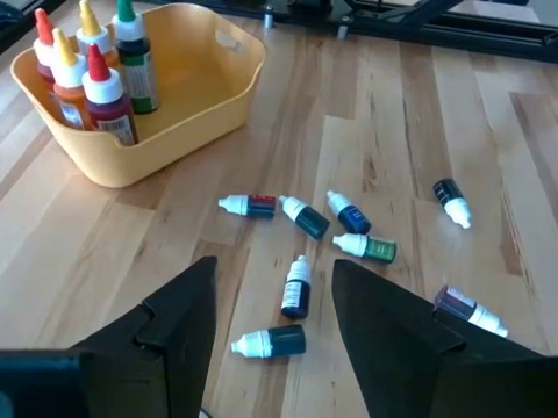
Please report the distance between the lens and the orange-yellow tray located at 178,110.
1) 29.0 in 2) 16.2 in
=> 2
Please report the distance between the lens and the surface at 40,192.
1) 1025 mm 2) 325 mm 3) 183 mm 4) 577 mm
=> 2
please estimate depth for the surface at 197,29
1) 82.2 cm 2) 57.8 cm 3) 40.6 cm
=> 3
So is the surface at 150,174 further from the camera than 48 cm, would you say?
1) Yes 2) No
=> 2
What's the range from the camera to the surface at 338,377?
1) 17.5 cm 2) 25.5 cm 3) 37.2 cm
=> 2
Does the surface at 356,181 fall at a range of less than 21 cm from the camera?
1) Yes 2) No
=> 2
